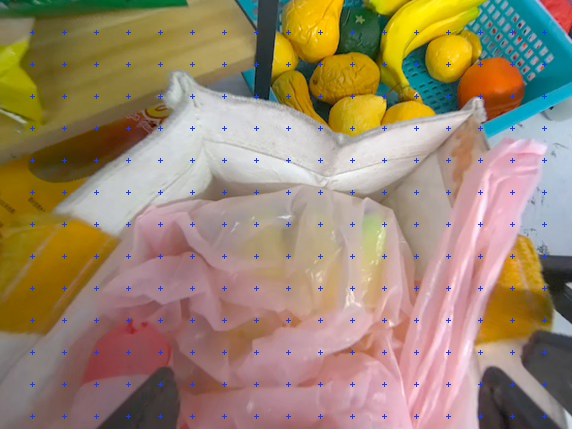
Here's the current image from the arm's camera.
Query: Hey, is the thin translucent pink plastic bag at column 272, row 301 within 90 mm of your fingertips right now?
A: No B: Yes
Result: B
